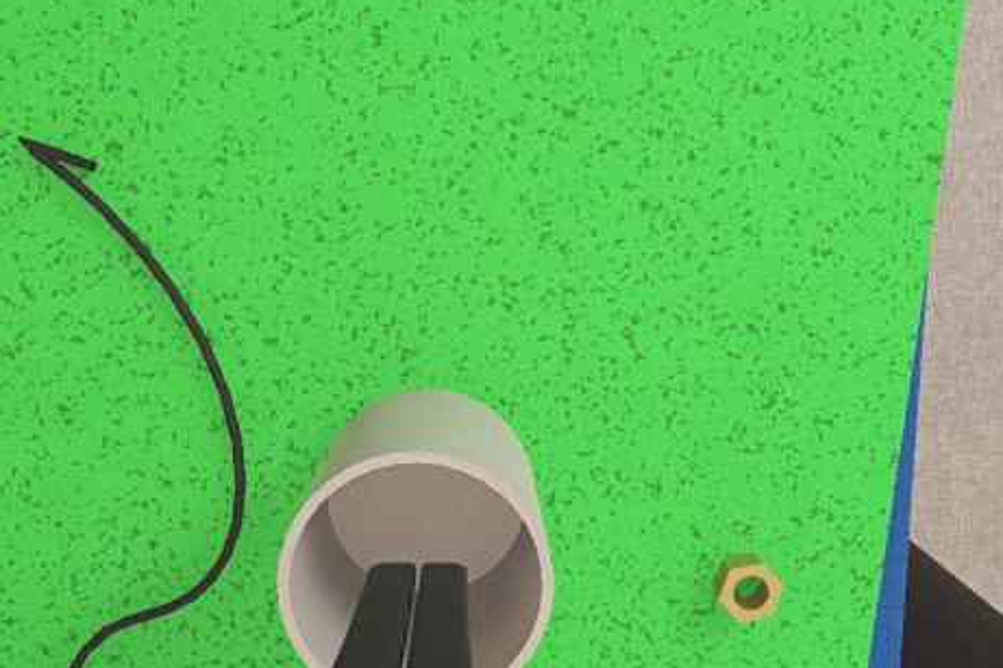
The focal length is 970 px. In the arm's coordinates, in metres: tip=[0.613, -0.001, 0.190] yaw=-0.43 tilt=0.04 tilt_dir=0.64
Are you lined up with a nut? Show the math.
Nut: pixel (756, 601)
Going straight down, the gripper lands at: (445, 353)
Error right in the picture ≈ 0.107 m
Error up in the picture ≈ -0.086 m
Picture right, in the arm's axes = (cos(yaw), sin(yaw)) = (cos(-0.43), sin(-0.43)) = (0.909, -0.417)
Picture up, in the arm's axes = (-sin(yaw), cos(yaw)) = (0.417, 0.909)
Move = error right * picture right + error up * picture up = 0.107 * (0.909, -0.417) + (-0.086) * (0.417, 0.909) = (0.061, -0.123) m
New position = tip + move = (0.613, -0.001) + (0.061, -0.123) = (0.674, -0.124) m
Distance to move = sqrt(0.061^2 + (-0.123)^2) = 0.137 m
Lined up (within 0.02 m)? 0.137 >= 0.02, so no
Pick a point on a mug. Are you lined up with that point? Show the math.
Mug: pixel (420, 529)
Going straight down, the gripper lands at: (445, 353)
Error right in the picture ≈ -0.009 m
Error up in the picture ≈ -0.060 m
Picture right, in the arm's axes = (cos(yaw), sin(yaw)) = (cos(-0.43), sin(-0.43)) = (0.909, -0.417)
Picture up, in the arm's axes = (-sin(yaw), cos(yaw)) = (0.417, 0.909)
Move = error right * picture right + error up * picture up = -0.009 * (0.909, -0.417) + (-0.060) * (0.417, 0.909) = (-0.033, -0.051) m
New position = tip + move = (0.613, -0.001) + (-0.033, -0.051) = (0.580, -0.052) m
Distance to move = sqrt((-0.033)^2 + (-0.051)^2) = 0.061 m
Lined up (within 0.02 m)? 0.061 >= 0.02, so no
